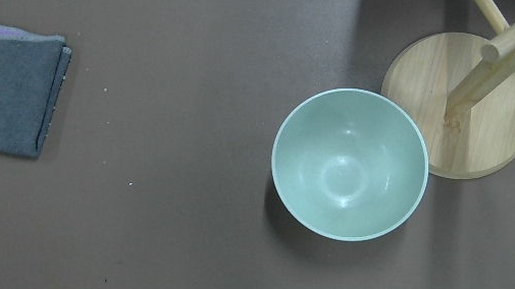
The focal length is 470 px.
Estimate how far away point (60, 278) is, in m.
0.440
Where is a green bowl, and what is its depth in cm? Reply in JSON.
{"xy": [351, 162], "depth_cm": 45.1}
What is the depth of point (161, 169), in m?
0.462
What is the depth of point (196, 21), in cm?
49.7
